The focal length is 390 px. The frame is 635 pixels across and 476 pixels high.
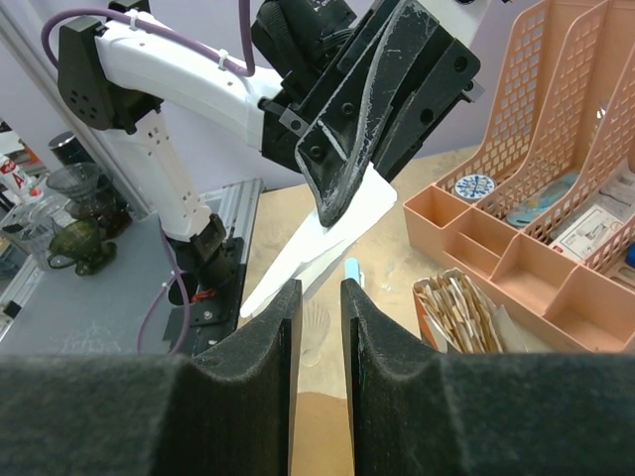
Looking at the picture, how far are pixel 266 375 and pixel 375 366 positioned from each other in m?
0.018

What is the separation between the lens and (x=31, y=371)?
0.034 metres

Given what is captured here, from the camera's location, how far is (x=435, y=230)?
0.571 meters

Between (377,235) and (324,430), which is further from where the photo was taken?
(377,235)

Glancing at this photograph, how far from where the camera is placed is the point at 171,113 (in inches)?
31.87

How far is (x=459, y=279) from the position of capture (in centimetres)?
43.4

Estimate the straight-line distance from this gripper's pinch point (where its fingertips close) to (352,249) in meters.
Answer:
0.545

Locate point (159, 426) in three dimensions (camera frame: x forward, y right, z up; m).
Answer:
(0.032, -0.014, -0.015)

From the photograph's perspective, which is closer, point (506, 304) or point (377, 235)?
point (506, 304)

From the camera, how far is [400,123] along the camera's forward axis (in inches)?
7.76

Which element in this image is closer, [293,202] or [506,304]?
[506,304]

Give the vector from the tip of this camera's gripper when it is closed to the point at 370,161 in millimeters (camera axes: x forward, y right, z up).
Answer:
(35, 23, 55)

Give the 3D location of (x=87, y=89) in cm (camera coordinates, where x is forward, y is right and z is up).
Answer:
(39.2, -24.0, 15.6)

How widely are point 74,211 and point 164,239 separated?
40.5 centimetres

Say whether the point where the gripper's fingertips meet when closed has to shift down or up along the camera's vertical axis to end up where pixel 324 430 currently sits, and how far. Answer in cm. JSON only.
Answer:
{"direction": "down", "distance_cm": 11.3}

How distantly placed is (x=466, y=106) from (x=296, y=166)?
56.5 cm

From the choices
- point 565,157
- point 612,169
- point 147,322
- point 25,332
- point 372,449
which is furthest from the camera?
point 25,332

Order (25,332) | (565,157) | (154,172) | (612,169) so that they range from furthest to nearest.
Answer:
(25,332) > (565,157) > (612,169) > (154,172)

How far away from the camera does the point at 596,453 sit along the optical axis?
2.9cm

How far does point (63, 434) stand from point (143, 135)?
19.33 inches

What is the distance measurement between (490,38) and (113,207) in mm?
860

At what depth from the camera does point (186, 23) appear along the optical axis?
0.685 metres

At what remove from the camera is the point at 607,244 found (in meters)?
0.480

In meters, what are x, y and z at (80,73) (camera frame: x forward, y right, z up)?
(0.379, -0.240, 0.167)

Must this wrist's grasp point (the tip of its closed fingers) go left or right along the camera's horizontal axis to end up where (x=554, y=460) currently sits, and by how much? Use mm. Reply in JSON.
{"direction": "right", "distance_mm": 19}

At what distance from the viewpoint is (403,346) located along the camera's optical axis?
8.2 cm

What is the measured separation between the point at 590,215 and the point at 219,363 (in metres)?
0.608
